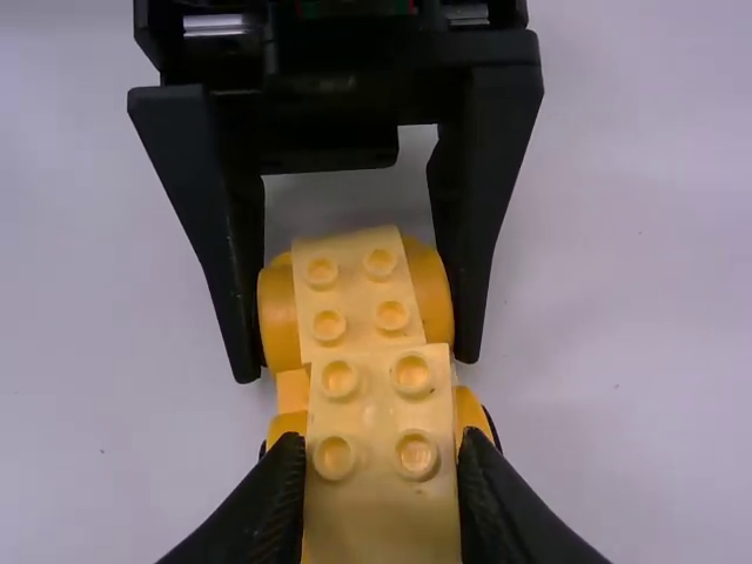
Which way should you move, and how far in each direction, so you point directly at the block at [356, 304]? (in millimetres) Left by 6 mm and up by 16 mm
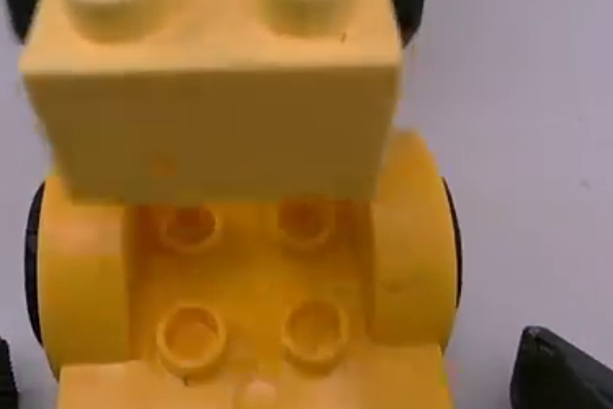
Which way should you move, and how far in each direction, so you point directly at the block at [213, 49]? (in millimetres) Left by 4 mm and up by 55 mm
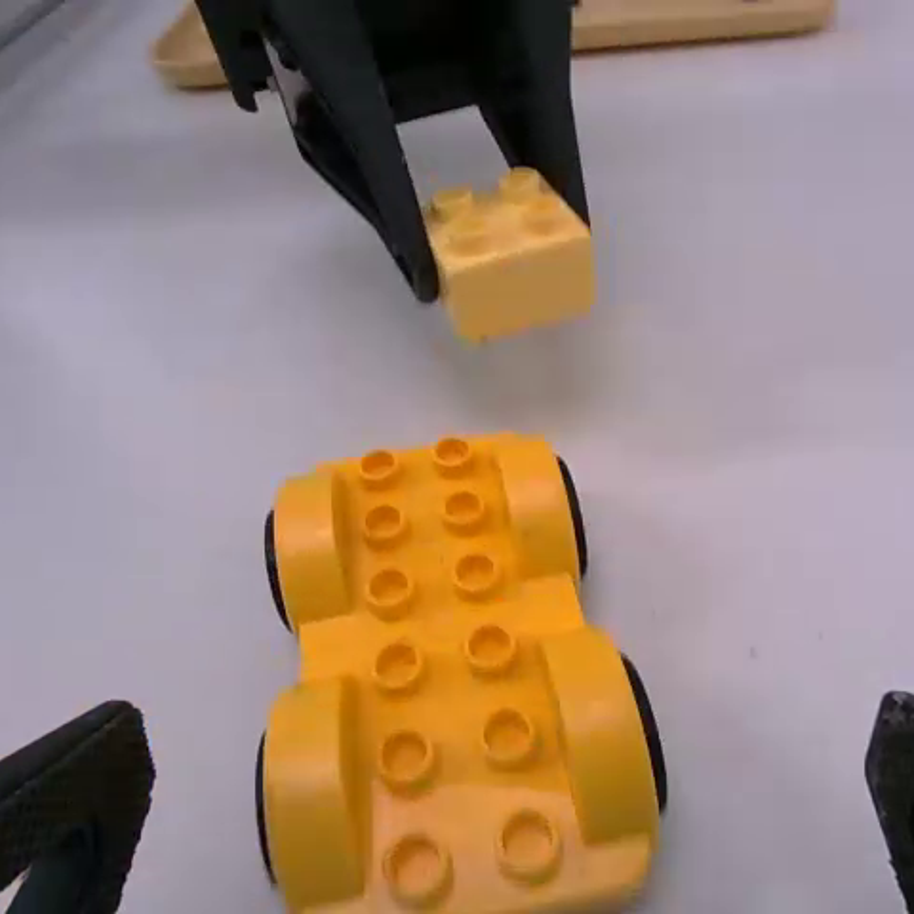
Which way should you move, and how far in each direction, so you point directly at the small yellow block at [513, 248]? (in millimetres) Right by 1 mm and up by 46 mm
